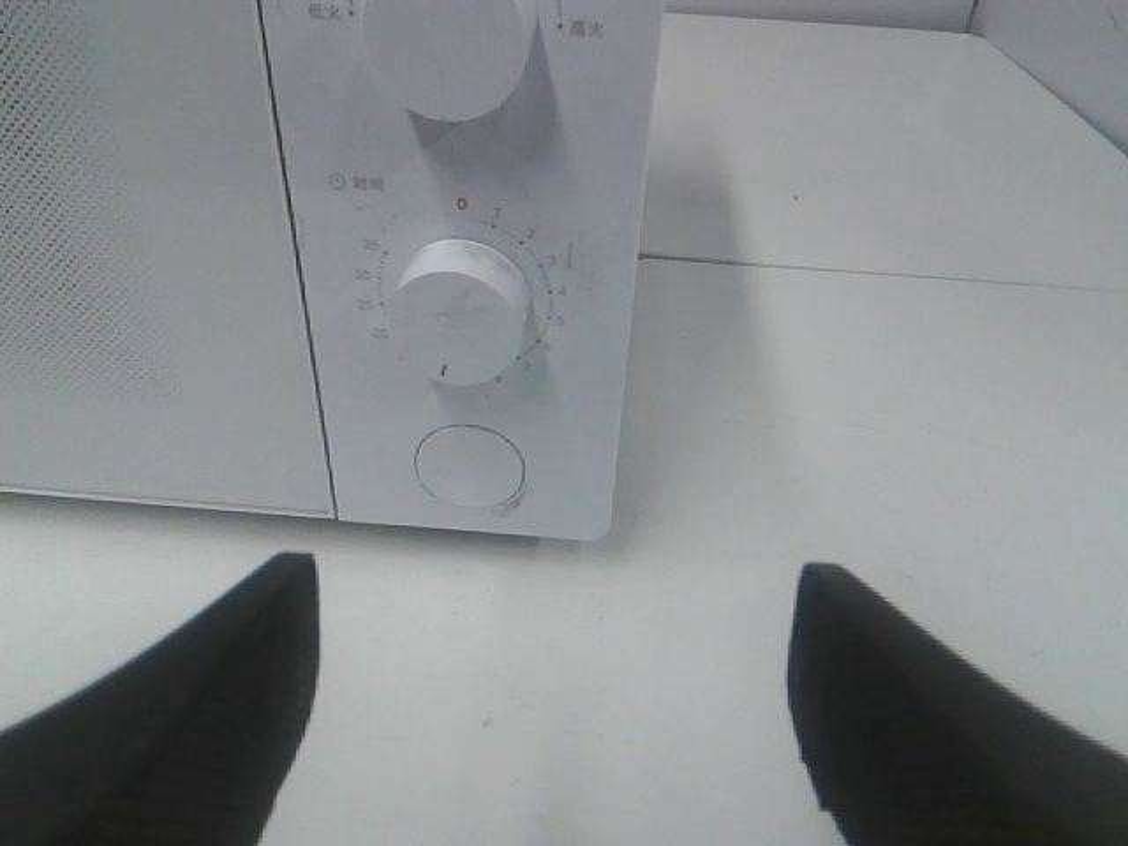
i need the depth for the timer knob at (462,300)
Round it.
It's about 23 centimeters away.
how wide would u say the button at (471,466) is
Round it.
It's about 3 centimeters across.
